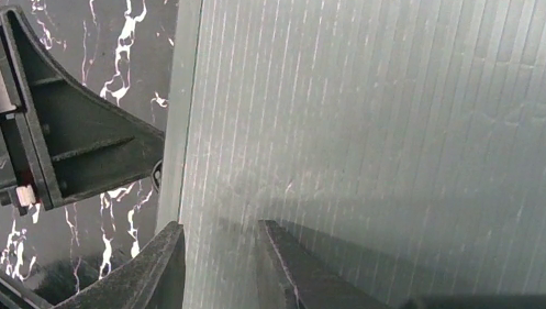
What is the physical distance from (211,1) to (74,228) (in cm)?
29.2

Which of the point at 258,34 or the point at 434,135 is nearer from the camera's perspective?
the point at 434,135

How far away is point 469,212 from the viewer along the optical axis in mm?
118

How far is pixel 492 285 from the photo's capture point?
0.117 metres

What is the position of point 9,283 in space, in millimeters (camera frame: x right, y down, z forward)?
(-267, 130, 453)

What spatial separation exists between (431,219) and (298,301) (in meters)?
0.055

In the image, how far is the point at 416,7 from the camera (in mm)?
122

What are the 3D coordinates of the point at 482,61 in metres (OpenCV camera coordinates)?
(0.048, -0.021, 0.114)

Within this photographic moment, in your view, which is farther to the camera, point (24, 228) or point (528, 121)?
point (24, 228)

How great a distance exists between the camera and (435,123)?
0.397ft

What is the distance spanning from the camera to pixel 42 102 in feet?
0.748

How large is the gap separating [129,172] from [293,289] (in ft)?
0.613

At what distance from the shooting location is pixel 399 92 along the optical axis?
12.5 cm

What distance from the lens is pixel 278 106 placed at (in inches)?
5.72

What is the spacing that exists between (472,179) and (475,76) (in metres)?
0.024

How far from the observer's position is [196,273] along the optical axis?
0.169 metres

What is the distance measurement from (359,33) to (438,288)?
0.069m

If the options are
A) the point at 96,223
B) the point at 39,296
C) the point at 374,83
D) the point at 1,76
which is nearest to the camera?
the point at 374,83

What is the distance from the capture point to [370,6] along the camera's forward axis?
12.8cm

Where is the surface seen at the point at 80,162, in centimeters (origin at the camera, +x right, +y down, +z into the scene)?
(-10.1, 0.4, 24.0)

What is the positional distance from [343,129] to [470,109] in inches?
1.28

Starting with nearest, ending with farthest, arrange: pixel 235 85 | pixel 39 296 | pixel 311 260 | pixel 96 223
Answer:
pixel 311 260 → pixel 235 85 → pixel 96 223 → pixel 39 296

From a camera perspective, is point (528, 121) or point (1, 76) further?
point (1, 76)
